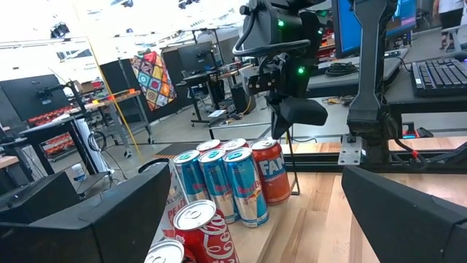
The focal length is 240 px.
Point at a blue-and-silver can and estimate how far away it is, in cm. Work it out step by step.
Location: (233, 183)
Edge pixels: (236, 149), (257, 226)
Apparent size = sqrt((257 - 236)**2 + (226 - 149)**2) = 80 px
Physical size ~ 14.0 cm
Distance = focal length * physical size / apparent size = 240 * 14.0 / 80 = 42.0 cm
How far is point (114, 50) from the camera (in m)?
4.911
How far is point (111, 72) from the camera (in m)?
4.647
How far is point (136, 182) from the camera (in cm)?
8.4
